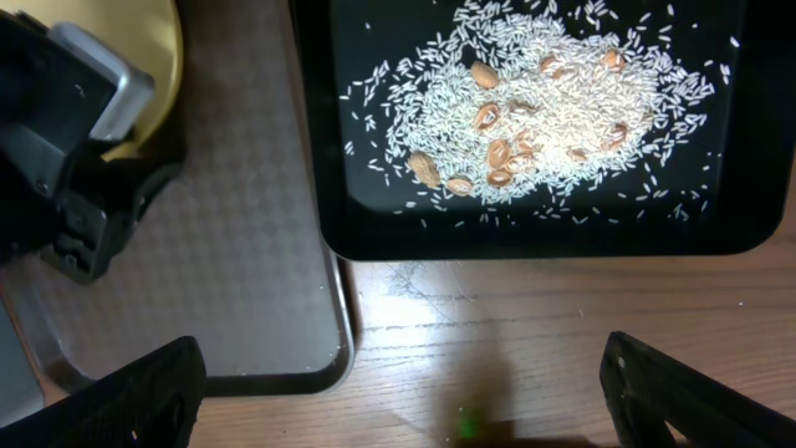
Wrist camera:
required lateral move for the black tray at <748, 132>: right
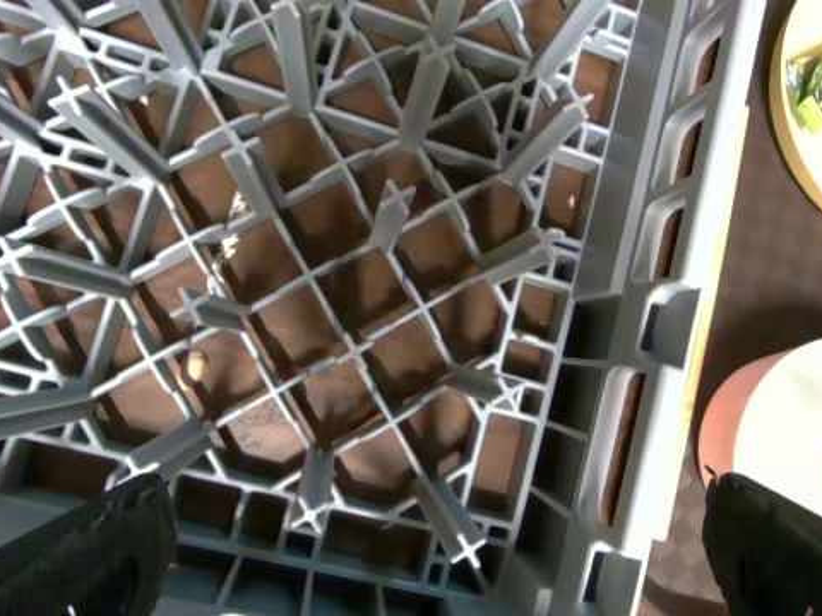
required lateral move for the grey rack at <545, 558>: right
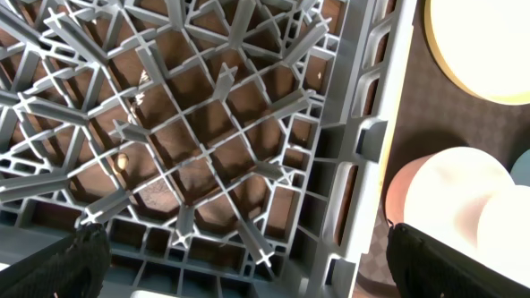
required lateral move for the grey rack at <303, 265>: right
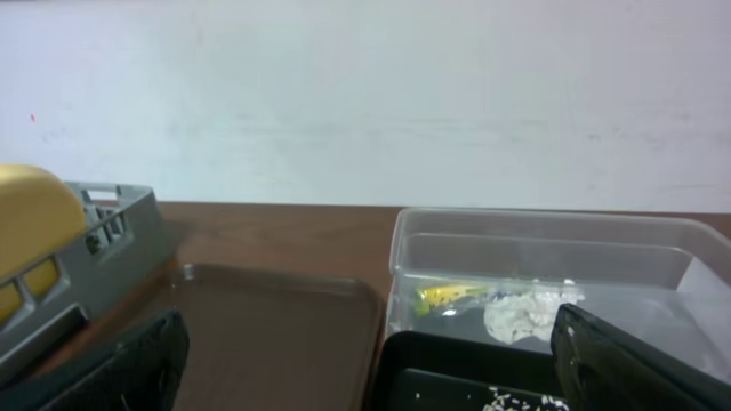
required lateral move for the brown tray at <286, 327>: left
